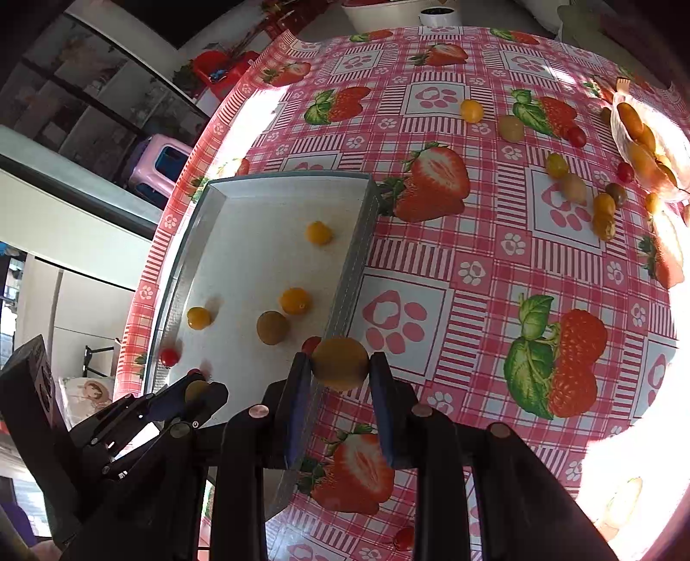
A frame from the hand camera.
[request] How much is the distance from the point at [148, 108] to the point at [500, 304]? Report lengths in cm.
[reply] 207.9
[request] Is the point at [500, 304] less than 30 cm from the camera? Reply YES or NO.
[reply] YES.
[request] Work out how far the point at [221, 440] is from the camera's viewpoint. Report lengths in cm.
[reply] 6.8
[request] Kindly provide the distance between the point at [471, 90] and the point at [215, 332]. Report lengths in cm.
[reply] 37.8
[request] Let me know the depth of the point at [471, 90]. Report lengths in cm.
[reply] 19.9
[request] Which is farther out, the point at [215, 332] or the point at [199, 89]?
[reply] point at [199, 89]
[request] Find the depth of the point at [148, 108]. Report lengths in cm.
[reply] 108.4
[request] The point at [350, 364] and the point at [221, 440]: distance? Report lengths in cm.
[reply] 6.6
